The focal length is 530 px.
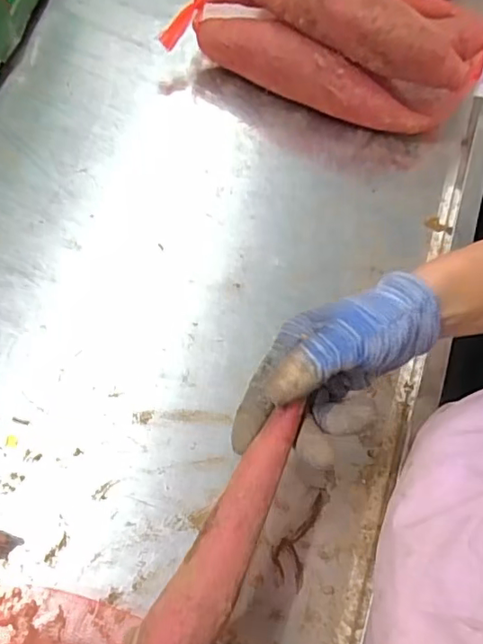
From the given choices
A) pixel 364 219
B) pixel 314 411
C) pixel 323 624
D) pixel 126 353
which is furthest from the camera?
pixel 364 219

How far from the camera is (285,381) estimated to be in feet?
0.987

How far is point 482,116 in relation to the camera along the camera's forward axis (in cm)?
58.6

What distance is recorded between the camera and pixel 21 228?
47.5 centimetres

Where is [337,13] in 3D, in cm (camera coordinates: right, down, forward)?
(7.4, -25.0, 50.6)

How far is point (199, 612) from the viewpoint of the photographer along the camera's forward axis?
0.827ft

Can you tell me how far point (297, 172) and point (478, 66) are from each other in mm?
183

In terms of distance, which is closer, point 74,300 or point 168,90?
point 74,300

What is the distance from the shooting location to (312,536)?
1.313 ft

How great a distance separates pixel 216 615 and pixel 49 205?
387 millimetres

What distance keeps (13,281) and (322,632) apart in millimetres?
383

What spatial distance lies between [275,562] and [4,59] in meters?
0.520

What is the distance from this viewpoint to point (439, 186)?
55.3 centimetres

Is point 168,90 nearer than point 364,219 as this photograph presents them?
No

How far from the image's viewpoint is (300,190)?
52.7cm

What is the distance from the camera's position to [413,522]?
0.324 m

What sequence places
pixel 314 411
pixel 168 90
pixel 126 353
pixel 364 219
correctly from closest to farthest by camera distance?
pixel 314 411, pixel 126 353, pixel 364 219, pixel 168 90

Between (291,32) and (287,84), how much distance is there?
3.9 cm

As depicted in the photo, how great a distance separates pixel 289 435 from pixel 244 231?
0.798ft

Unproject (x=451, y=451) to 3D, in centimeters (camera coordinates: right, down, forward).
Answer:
(13.1, 8.6, 35.0)

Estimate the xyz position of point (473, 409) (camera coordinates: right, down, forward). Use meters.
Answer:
(0.154, 0.064, 0.380)

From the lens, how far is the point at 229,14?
554 millimetres

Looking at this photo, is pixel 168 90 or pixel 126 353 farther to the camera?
pixel 168 90
